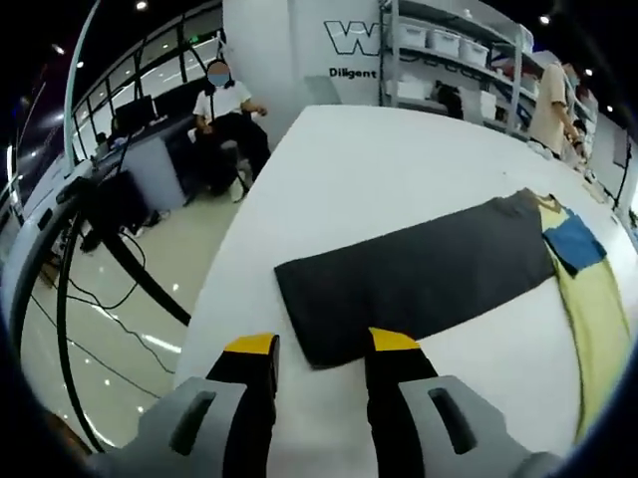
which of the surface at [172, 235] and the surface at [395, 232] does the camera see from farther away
The surface at [172, 235].
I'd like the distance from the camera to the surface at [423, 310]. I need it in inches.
5.4 in.
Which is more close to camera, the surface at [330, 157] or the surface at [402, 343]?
The surface at [402, 343].
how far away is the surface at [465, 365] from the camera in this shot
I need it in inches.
4.0 in.
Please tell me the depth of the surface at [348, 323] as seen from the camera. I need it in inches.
5.3 in.
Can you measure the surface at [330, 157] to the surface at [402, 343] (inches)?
11.9 in.
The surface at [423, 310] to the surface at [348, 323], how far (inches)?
2.2 in.
